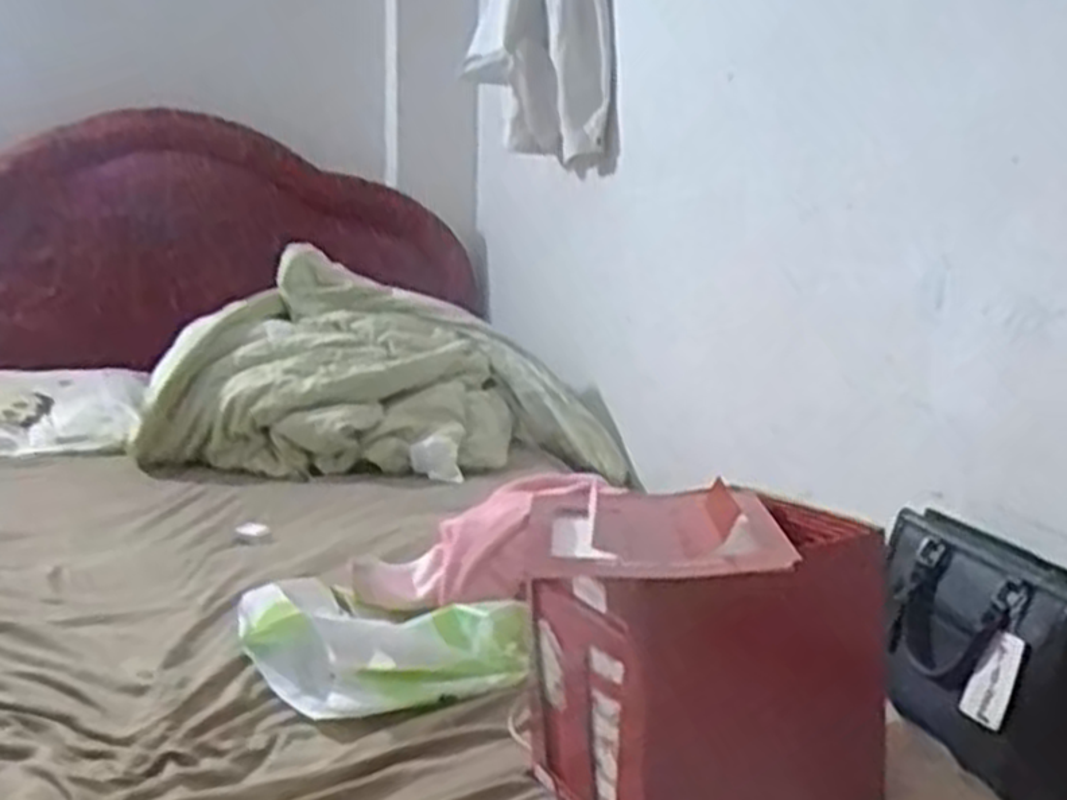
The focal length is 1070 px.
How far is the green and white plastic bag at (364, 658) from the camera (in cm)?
112.0
